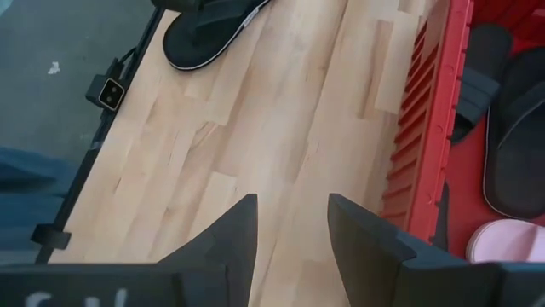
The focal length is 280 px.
What distance separates the spot at pixel (374, 247) from the camera?
A. 36 mm
B. 69 mm
C. 131 mm
B
Tell me how far into the scene the spot at pixel (385, 291) sits, measured from the camera.
A. 207 mm
B. 65 mm
C. 37 mm
D. 116 mm
B
Which is farther away in this picture, the spot at pixel (279, 223) or the spot at pixel (137, 88)?
A. the spot at pixel (279, 223)
B. the spot at pixel (137, 88)
B
What's the depth to the spot at pixel (35, 101)?
A. 714 mm
B. 6631 mm
C. 1501 mm
D. 3155 mm
C
What's the range from the camera to the spot at pixel (409, 231)?
A. 111 mm
B. 236 mm
B
Estimate how far from the lens the spot at pixel (332, 52) is.
A. 257 mm
B. 503 mm
B
